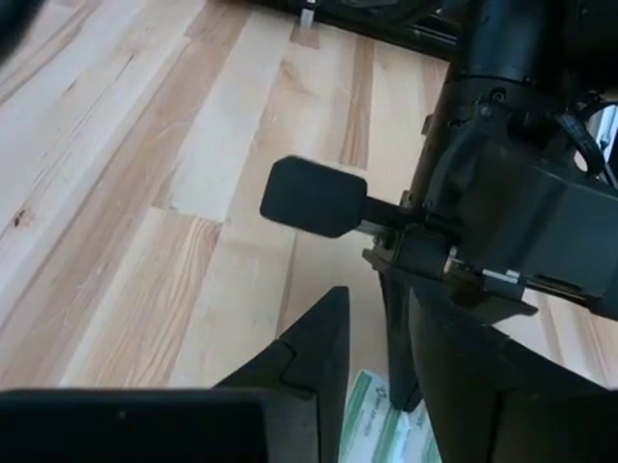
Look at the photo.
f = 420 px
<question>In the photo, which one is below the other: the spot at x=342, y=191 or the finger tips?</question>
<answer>the finger tips</answer>
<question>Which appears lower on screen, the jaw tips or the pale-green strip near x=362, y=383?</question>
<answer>the pale-green strip near x=362, y=383</answer>
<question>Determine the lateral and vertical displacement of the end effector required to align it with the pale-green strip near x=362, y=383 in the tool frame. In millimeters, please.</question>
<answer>1 left; 90 down</answer>
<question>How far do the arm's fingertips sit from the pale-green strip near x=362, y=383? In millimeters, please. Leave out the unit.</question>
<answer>120</answer>
